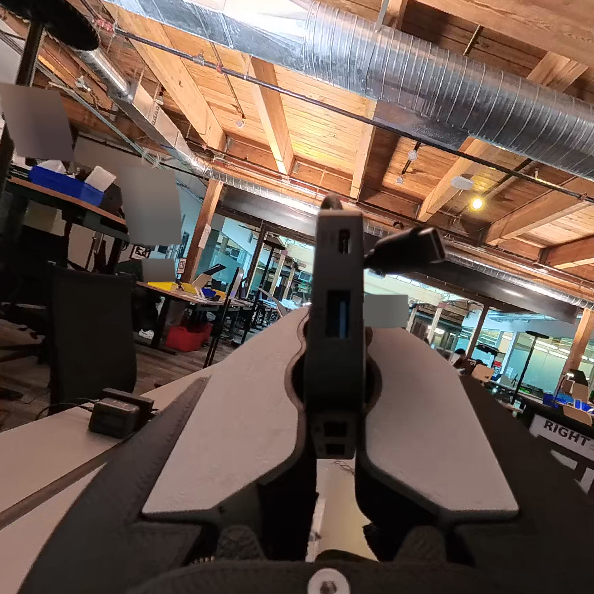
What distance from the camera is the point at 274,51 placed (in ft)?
8.609

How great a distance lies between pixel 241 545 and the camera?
0.055 metres

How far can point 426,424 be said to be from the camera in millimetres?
75

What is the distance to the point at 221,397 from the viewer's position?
0.088 meters

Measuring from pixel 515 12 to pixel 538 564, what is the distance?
8.820ft

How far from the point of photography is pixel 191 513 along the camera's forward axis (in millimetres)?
62

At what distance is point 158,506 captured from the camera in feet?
0.210

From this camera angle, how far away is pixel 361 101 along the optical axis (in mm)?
4156

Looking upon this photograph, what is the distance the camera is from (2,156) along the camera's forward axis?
1776mm

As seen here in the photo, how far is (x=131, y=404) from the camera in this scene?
0.785 m

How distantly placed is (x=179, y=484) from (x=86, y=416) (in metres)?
0.888

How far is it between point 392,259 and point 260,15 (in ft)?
9.468

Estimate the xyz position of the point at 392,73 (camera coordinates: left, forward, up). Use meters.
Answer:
(-0.620, 2.383, 1.357)

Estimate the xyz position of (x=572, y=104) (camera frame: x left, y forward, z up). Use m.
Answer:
(-1.726, 2.226, 1.176)

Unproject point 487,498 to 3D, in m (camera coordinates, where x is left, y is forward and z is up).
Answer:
(-0.034, 0.058, -0.036)
